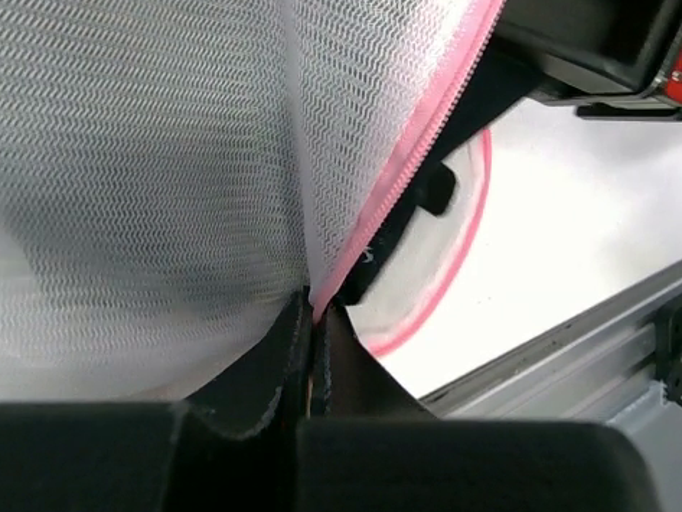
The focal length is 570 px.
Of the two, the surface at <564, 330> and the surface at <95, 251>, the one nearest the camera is the surface at <95, 251>.
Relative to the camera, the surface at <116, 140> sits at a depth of 13.7cm.
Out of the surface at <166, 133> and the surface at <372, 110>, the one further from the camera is the surface at <166, 133>.
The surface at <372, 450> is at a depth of 3.2cm.
